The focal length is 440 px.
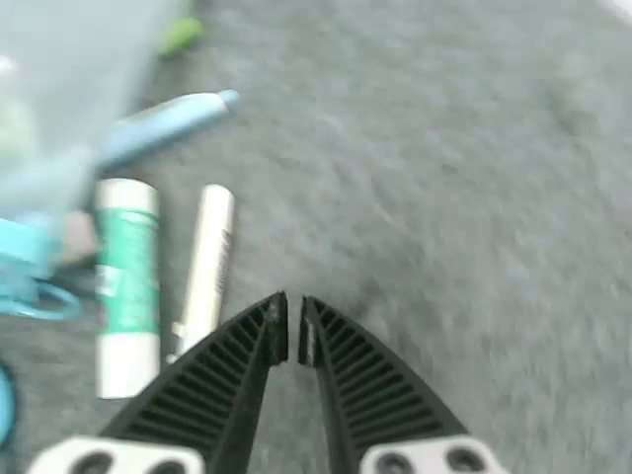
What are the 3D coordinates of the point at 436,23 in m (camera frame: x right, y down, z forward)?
(0.076, -0.145, 0.304)

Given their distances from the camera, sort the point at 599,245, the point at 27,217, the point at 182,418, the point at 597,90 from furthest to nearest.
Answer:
the point at 597,90 > the point at 599,245 > the point at 27,217 > the point at 182,418

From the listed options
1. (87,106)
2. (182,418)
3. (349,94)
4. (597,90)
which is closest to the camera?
(182,418)

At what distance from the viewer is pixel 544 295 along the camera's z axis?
267mm

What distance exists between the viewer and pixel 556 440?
0.794 feet

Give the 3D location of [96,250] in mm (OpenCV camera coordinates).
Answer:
(-93, 5, 181)

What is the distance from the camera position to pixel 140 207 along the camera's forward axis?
17.8cm

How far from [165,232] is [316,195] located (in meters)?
0.075

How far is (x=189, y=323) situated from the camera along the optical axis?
179 millimetres

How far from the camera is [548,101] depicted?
32.2 cm

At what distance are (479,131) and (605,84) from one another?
15.4 centimetres

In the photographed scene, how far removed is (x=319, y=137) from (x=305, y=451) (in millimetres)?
152

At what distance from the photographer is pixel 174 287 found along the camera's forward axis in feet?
0.619

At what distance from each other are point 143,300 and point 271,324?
0.072 meters

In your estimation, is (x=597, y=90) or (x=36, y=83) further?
(x=597, y=90)

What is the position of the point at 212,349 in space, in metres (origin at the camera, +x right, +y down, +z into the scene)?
(-0.027, 0.026, 0.106)

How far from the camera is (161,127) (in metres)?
0.205

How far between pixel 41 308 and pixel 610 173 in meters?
0.358

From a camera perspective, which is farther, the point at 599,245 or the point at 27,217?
the point at 599,245

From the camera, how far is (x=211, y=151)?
0.694 ft

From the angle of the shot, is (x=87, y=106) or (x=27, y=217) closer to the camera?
(x=27, y=217)

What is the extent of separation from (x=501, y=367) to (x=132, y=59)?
242mm

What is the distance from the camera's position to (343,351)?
0.108m
